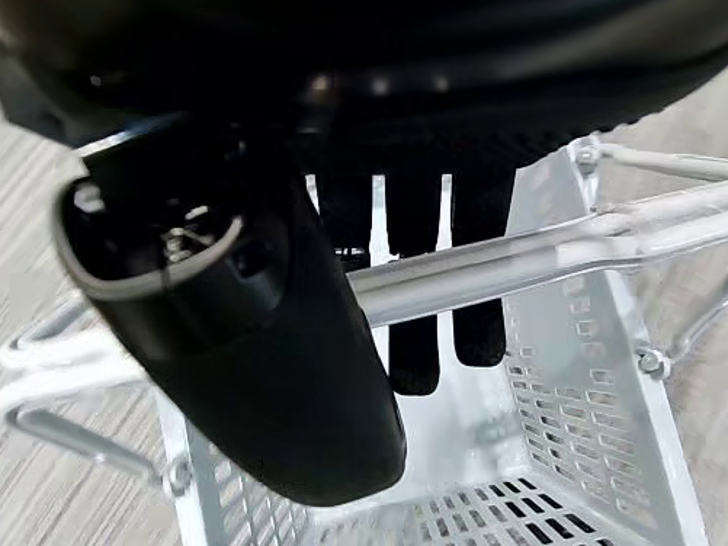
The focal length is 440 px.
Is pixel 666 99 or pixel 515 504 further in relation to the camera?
pixel 515 504

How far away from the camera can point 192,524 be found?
20.4cm

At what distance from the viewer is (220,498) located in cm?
21.8

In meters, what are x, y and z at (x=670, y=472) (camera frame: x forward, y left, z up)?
(0.210, -0.156, -0.101)

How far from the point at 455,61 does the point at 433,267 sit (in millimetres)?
56

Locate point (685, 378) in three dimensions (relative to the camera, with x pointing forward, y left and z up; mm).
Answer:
(548, -418, -137)

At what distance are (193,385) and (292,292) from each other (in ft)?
0.061

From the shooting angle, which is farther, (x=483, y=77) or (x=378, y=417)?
(x=378, y=417)

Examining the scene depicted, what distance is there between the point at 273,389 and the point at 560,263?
7.4 cm

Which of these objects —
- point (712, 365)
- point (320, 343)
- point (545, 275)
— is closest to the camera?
point (320, 343)

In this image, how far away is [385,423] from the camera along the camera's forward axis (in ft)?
0.278

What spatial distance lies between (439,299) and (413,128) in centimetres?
4.7

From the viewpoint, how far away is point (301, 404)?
0.069 m

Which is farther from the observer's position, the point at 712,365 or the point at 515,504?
the point at 712,365

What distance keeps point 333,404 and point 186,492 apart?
175 mm

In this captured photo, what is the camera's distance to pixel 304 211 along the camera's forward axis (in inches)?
2.53

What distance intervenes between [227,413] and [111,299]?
23mm

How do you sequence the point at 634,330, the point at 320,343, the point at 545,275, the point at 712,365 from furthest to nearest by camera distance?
the point at 712,365 > the point at 634,330 > the point at 545,275 > the point at 320,343

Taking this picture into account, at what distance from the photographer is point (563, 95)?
58 millimetres

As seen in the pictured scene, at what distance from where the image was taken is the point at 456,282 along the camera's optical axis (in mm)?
100

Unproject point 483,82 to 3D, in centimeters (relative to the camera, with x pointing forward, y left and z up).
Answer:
(5.5, -1.4, 2.3)

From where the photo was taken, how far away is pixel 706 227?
10.5 centimetres

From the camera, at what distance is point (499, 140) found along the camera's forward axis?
0.068m
